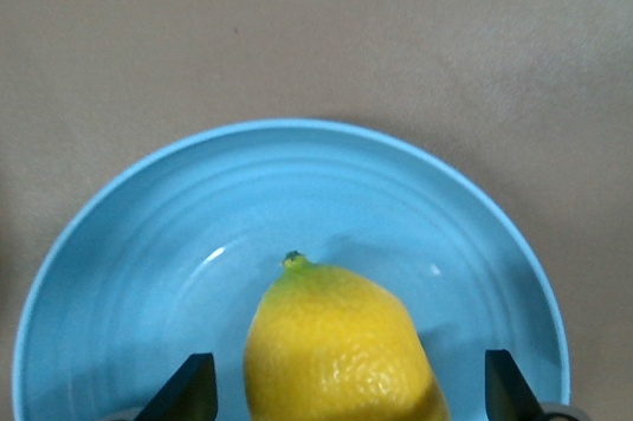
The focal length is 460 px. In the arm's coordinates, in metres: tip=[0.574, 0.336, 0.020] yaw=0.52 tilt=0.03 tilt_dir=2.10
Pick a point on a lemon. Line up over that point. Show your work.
Lemon: at (342, 377)
Where the gripper would land: (351, 357)
Offset right in the image ~ 0.000 m
Offset up in the image ~ 0.015 m, after correcting for the viewing angle (in raw pixels, the point is below the landing spot)
Image right, in the arm's axes = (cos(yaw), sin(yaw)) = (cos(0.52), sin(0.52)) = (0.868, 0.497)
Image up, in the arm's axes = (-sin(yaw), cos(yaw)) = (-0.497, 0.868)
Move = offset right * image right + offset up * image up = 0.000 * (0.868, 0.497) + 0.015 * (-0.497, 0.868) = (-0.007, 0.013) m
New position = tip + move = (0.574, 0.336) + (-0.007, 0.013) = (0.567, 0.349) m
Distance to move = sqrt((-0.007)**2 + 0.013**2) = 0.015 m
Already lined up (within 0.02 m)? 0.015 < 0.02, so yes
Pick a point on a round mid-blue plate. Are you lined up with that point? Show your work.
Round mid-blue plate: at (118, 260)
Where the gripper would land: (351, 357)
Offset right in the image ~ -0.079 m
Offset up in the image ~ 0.036 m
Image right, in the arm's axes = (cos(yaw), sin(yaw)) = (cos(0.52), sin(0.52)) = (0.868, 0.497)
Image up, in the arm's axes = (-sin(yaw), cos(yaw)) = (-0.497, 0.868)
Move = offset right * image right + offset up * image up = -0.079 * (0.868, 0.497) + 0.036 * (-0.497, 0.868) = (-0.086, -0.008) m
New position = tip + move = (0.574, 0.336) + (-0.086, -0.008) = (0.488, 0.328) m
Distance to move = sqrt((-0.086)**2 + (-0.008)**2) = 0.086 m
Lined up (within 0.02 m)? 0.086 >= 0.02, so no
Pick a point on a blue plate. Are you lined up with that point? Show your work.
Blue plate: at (142, 260)
Where the gripper would land: (351, 357)
Offset right in the image ~ -0.073 m
Offset up in the image ~ 0.036 m
Image right, in the arm's axes = (cos(yaw), sin(yaw)) = (cos(0.52), sin(0.52)) = (0.868, 0.497)
Image up, in the arm's axes = (-sin(yaw), cos(yaw)) = (-0.497, 0.868)
Move = offset right * image right + offset up * image up = -0.073 * (0.868, 0.497) + 0.036 * (-0.497, 0.868) = (-0.081, -0.005) m
New position = tip + move = (0.574, 0.336) + (-0.081, -0.005) = (0.493, 0.331) m
Distance to move = sqrt((-0.081)**2 + (-0.005)**2) = 0.081 m
Lined up (within 0.02 m)? 0.081 >= 0.02, so no
